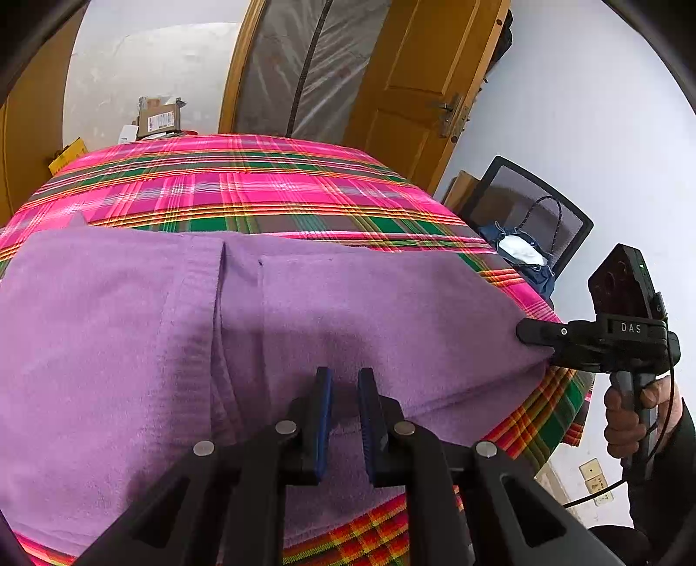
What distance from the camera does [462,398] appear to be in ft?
0.474

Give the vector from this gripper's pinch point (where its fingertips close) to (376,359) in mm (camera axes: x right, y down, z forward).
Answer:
(17, -5, 10)

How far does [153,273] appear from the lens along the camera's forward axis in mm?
124

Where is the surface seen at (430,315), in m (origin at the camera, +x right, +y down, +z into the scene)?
(0.059, 0.007, 0.177)

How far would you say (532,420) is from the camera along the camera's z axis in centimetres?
15.4

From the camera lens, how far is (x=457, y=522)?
4.0 cm

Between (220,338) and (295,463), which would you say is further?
(220,338)

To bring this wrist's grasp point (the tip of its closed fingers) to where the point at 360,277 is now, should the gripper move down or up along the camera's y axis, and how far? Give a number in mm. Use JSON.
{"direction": "up", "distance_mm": 54}

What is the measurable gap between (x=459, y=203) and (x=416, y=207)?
81.9cm

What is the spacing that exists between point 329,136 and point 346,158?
1.349 metres

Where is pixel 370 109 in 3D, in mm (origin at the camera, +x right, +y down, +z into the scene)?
(148, -1133, 1240)

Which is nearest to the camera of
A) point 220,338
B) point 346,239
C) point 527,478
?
point 527,478

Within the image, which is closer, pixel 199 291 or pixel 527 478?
pixel 527 478

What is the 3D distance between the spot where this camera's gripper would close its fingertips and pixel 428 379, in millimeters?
48

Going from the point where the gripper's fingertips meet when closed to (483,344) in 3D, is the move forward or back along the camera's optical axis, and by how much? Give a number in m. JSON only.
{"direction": "forward", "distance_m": 0.040}

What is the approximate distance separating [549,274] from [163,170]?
0.893m

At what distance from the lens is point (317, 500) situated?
0.294ft

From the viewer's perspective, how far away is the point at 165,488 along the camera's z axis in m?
0.046

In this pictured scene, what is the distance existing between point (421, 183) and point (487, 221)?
0.967 ft

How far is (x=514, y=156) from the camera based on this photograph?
793 millimetres

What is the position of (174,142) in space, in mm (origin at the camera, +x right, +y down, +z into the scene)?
(-368, -351, 405)

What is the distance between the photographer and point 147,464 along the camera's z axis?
2.64 inches

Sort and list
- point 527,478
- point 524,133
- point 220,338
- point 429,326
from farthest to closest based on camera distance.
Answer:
point 524,133
point 429,326
point 220,338
point 527,478

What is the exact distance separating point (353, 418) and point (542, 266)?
0.738m

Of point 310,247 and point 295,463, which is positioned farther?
point 310,247

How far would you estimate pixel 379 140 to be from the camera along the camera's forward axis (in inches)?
47.06

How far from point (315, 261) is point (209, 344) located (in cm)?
9.1
